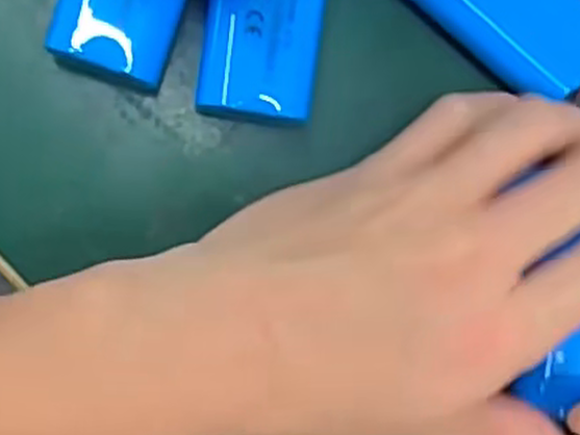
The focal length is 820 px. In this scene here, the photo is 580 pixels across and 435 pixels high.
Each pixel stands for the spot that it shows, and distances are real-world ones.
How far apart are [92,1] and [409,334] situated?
13.8cm

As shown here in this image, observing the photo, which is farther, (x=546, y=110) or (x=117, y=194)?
(x=117, y=194)

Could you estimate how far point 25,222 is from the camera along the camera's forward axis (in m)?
0.269

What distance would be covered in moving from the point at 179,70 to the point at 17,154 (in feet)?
0.201

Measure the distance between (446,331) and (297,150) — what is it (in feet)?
0.282

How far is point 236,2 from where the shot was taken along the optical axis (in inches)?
10.18

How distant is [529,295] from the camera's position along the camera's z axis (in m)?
0.237

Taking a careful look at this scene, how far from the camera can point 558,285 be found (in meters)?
0.237

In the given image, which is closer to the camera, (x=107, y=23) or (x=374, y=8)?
(x=107, y=23)

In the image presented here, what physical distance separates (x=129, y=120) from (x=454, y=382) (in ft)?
0.444

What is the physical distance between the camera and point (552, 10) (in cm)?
27.0

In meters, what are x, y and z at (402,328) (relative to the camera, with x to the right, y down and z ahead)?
(0.031, 0.031, 0.229)

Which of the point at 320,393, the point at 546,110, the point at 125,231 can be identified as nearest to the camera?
the point at 320,393

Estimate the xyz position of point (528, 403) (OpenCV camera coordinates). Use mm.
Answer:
(78, 61, 271)

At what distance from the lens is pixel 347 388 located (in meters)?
0.226

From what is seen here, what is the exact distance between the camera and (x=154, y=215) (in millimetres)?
276

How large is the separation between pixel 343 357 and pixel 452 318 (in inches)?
1.29

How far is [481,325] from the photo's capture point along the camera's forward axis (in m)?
0.234

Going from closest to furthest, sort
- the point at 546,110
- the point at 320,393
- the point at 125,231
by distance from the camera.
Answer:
the point at 320,393
the point at 546,110
the point at 125,231

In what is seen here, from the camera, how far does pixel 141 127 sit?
0.912 ft

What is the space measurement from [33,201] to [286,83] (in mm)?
92

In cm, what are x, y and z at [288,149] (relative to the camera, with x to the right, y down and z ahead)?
(0.0, -2.3, 28.3)
